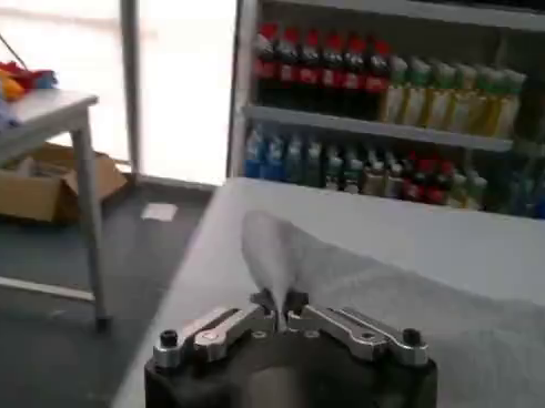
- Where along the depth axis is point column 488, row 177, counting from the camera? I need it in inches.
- The depth is 52.7 inches.
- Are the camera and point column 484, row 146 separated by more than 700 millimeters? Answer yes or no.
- Yes
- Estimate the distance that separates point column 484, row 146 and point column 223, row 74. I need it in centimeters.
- ~120.6 centimeters
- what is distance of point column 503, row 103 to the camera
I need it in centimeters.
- Approximately 119.3 centimeters.
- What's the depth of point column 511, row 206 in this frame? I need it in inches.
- About 48.4 inches from the camera.
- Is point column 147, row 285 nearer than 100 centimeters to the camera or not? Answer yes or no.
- No
